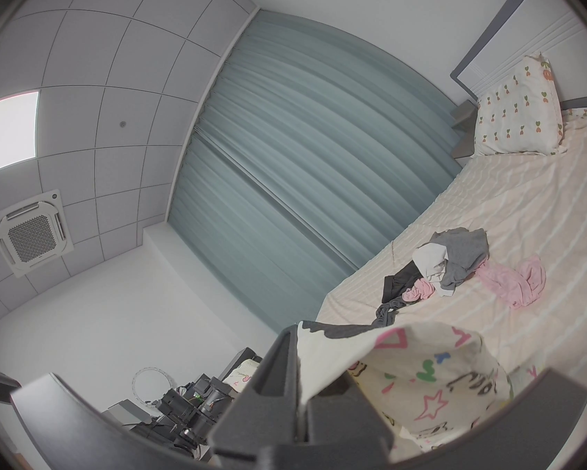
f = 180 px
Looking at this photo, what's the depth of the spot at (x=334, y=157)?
Somewhere near 57.6 in.

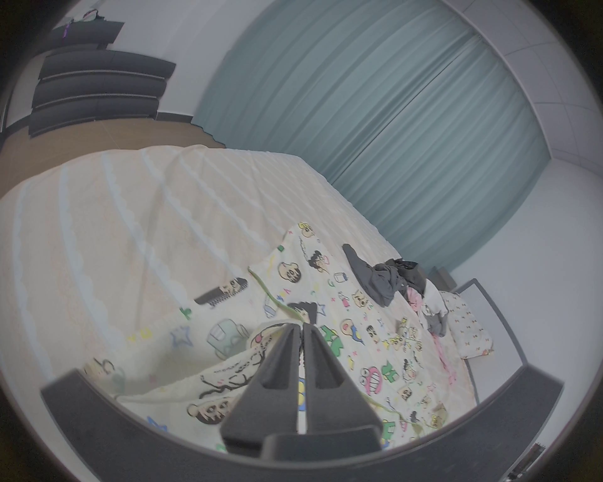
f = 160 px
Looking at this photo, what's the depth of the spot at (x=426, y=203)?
Somewhere near 49.3 in.

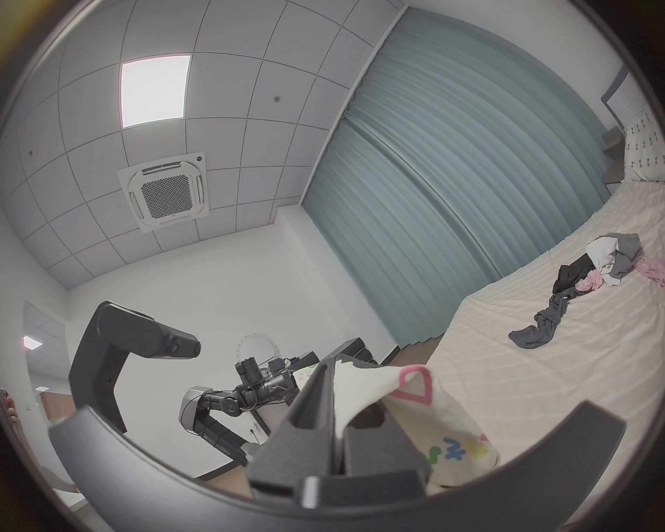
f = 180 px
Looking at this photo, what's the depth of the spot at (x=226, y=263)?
Somewhere near 96.3 in.

